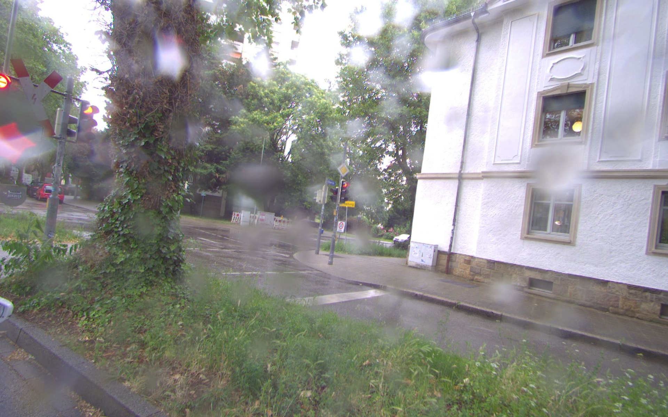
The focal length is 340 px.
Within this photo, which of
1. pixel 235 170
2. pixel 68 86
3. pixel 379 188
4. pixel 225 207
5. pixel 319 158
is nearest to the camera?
pixel 68 86

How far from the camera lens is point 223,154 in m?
33.0

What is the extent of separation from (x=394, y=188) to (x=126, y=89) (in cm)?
1897

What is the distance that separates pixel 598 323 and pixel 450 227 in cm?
629

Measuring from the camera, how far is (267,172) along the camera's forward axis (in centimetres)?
3439

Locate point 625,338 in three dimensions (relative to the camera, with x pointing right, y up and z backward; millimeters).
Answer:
(5869, -2350, -6958)

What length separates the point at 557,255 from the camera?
10.7 metres

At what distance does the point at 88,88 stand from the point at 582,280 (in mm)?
13294

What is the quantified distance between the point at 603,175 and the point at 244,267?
1064cm

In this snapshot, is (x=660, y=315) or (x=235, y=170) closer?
(x=660, y=315)

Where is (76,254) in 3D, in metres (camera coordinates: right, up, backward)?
(-5.69, -0.77, -7.53)

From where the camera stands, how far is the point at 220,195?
4679 centimetres

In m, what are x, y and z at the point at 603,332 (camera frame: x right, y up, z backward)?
(5.65, -2.33, -7.24)

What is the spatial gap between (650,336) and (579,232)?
3670 mm

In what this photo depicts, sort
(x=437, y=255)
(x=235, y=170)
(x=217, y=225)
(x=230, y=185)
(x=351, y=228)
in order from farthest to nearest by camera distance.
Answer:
1. (x=351, y=228)
2. (x=230, y=185)
3. (x=235, y=170)
4. (x=217, y=225)
5. (x=437, y=255)

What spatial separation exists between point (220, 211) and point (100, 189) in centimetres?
1424

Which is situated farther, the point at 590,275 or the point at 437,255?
the point at 437,255

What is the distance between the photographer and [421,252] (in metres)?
14.1

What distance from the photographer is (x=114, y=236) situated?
4126 millimetres

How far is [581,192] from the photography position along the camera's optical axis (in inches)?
407

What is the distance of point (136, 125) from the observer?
415cm

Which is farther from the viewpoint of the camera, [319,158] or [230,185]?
[230,185]

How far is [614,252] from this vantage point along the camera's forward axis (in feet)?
31.7
